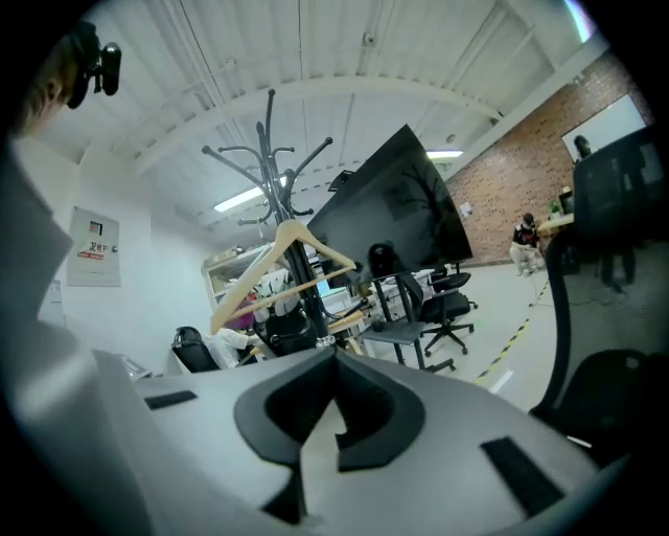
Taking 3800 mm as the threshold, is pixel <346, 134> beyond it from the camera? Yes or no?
no
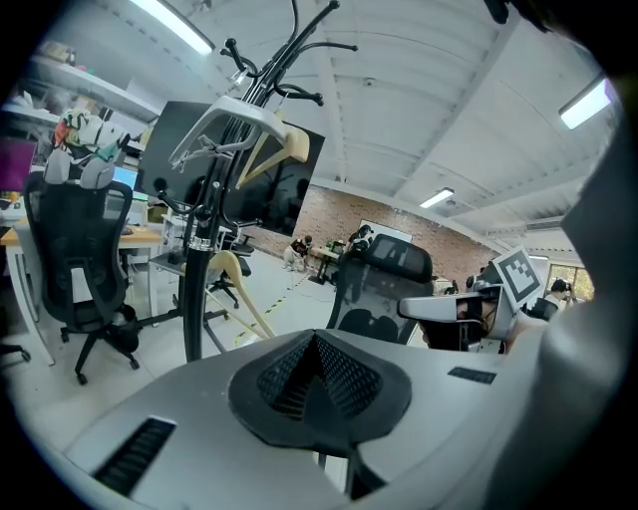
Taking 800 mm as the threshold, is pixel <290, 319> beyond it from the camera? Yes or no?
yes
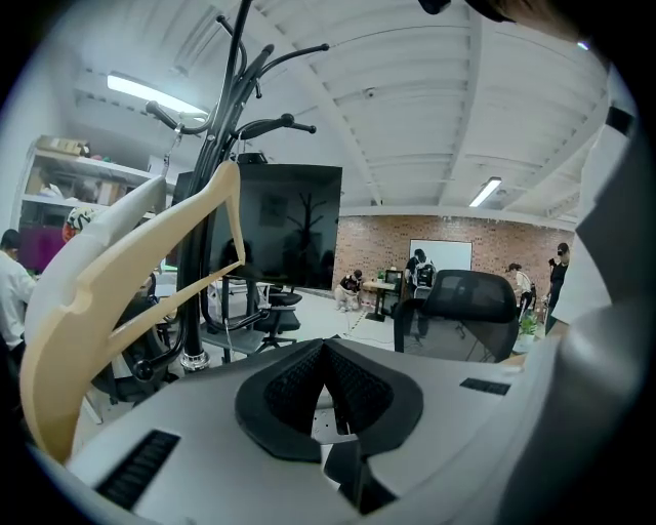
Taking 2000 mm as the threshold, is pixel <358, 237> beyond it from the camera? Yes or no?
yes
